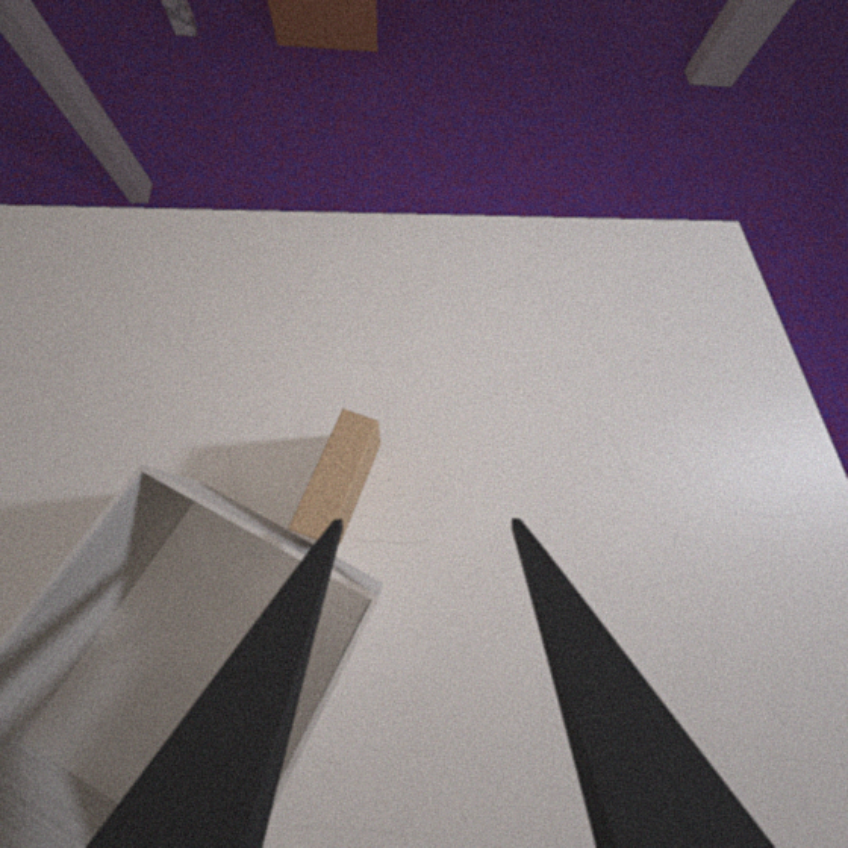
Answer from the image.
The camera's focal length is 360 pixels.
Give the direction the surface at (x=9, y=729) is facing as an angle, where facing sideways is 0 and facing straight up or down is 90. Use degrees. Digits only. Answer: 0
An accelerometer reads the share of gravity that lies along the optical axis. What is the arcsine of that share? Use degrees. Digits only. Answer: 71
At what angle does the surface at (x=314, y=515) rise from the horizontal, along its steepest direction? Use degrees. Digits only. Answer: 0
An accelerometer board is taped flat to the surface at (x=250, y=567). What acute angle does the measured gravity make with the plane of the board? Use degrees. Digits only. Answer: 90
